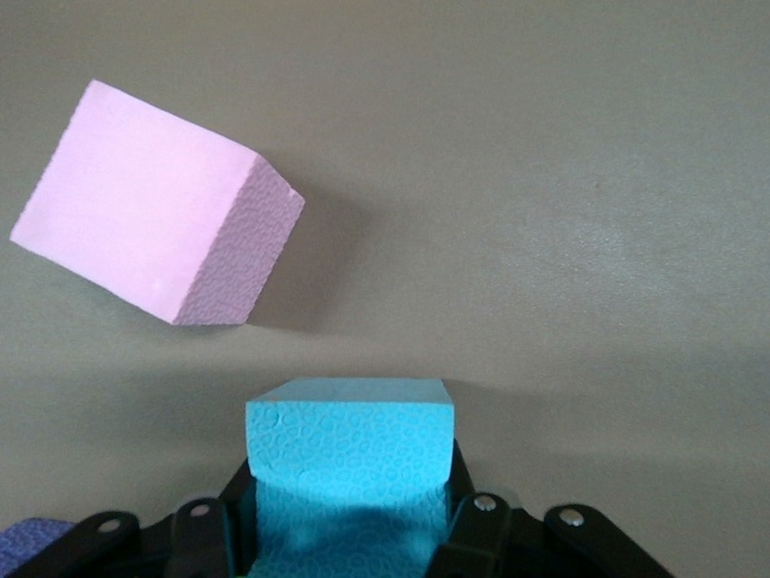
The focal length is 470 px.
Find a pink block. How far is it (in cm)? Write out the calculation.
Position in the image: (150, 205)
Edges: (119, 295), (205, 129)
Apparent span = √((205 − 119)² + (295 − 129)²) = 187 px
Real span ≈ 5.8 cm
Depth = focal length × real span / apparent span = 470 × 5.8 / 187 = 14.6 cm
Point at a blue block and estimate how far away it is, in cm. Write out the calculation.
Position in the image: (351, 454)
Edges: (255, 478), (448, 478)
Apparent span = 448 − 255 = 193 px
Real span ≈ 5.3 cm
Depth = focal length × real span / apparent span = 470 × 5.3 / 193 = 12.9 cm
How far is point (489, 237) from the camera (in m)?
0.193
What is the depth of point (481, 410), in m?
0.188
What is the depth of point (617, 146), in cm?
19.1
